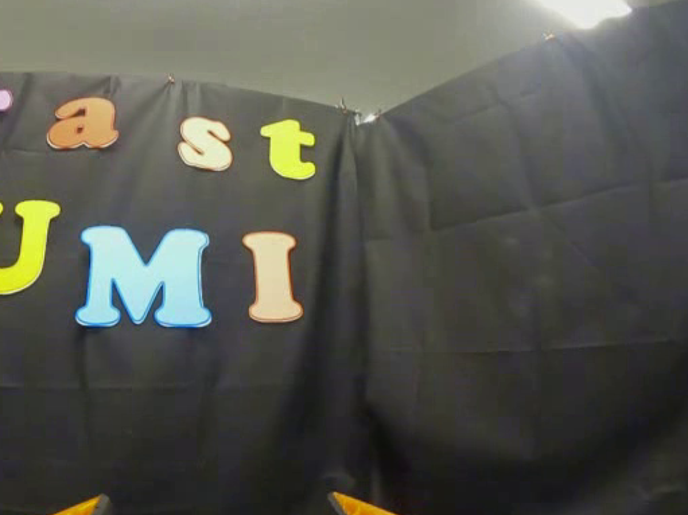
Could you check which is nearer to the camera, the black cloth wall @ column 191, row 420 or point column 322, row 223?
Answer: The black cloth wall @ column 191, row 420 and point column 322, row 223 differ in depth, and the closer of them is the black cloth wall @ column 191, row 420.
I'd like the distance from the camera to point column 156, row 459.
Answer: The distance between the camera and point column 156, row 459 comes out to 89.4 cm.
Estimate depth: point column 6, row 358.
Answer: The z-distance from the camera to point column 6, row 358 is 81.3 cm.
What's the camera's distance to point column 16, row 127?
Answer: The range from the camera to point column 16, row 127 is 111.5 cm.
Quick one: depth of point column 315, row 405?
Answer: From the viewpoint of this photo, point column 315, row 405 is 116.6 cm away.
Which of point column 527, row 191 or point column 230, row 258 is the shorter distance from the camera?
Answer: Comparing point column 527, row 191 with point column 230, row 258, the nearer to the camera is point column 527, row 191.
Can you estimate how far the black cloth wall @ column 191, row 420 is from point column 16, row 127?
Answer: The direct distance between point column 16, row 127 and the black cloth wall @ column 191, row 420 works out to 122.2 cm.
